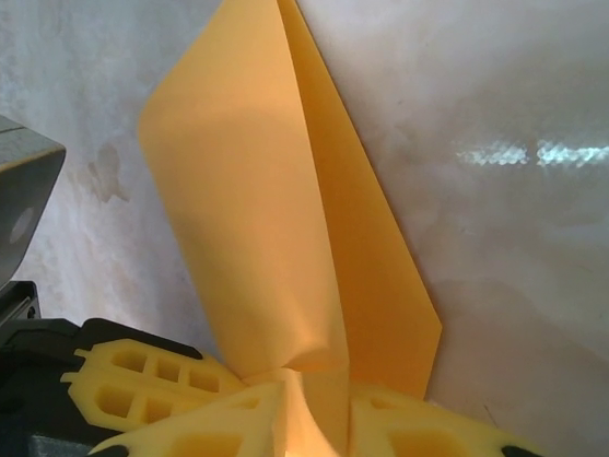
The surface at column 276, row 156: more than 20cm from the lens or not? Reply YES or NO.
NO
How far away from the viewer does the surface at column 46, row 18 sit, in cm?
22.0cm
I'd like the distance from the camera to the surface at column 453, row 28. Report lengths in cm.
7.7cm
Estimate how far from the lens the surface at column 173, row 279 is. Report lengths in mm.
172mm
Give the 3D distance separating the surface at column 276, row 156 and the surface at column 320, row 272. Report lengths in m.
0.032m
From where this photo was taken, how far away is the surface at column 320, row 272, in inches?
4.2in
